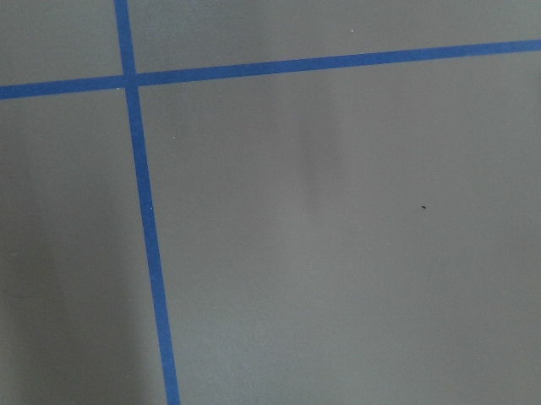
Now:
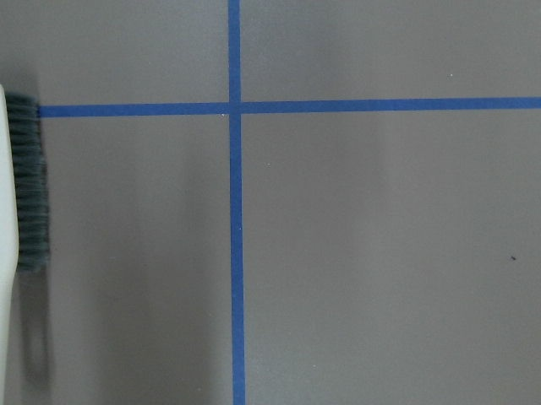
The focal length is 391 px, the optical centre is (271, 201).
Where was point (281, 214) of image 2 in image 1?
[193, 189]
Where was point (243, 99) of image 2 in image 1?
[138, 71]
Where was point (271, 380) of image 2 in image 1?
[201, 355]
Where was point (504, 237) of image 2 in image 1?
[413, 188]
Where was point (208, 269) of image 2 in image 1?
[122, 254]
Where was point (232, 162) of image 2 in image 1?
[135, 139]
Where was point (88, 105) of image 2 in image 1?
out of view
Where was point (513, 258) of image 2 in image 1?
[423, 207]
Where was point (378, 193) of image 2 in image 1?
[290, 158]
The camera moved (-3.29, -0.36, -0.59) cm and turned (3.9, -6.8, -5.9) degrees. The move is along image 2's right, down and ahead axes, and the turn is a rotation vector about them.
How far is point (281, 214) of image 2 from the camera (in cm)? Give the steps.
In image 1: (193, 189)
Lens distortion: small
Without the rotation = (193, 189) rotated by (-3.9, 6.8, 5.9) degrees = (241, 210)
Shift in x = 241 - 281 = -40 px
Pixels from centre = 241 - 271 = -30 px
Depth = (focal length * move right - pixels from centre * move ahead) / shift = (391 * (-3.29) - (-30) * (-0.59)) / (-40) = (-1286.39 - 17.7) / (-40) = -1304.09 / (-40) = 32.6 cm
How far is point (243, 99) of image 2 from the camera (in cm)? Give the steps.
In image 1: (138, 71)
Lens distortion: small
Without the rotation = (138, 71) rotated by (-3.9, 6.8, 5.9) degrees = (202, 93)
Shift in x = 202 - 243 = -41 px
Pixels from centre = 202 - 271 = -69 px
Depth = (focal length * move right - pixels from centre * move ahead) / shift = (391 * (-3.29) - (-69) * (-0.59)) / (-41) = (-1286.39 - 40.71) / (-41) = -1327.1 / (-41) = 32.4 cm
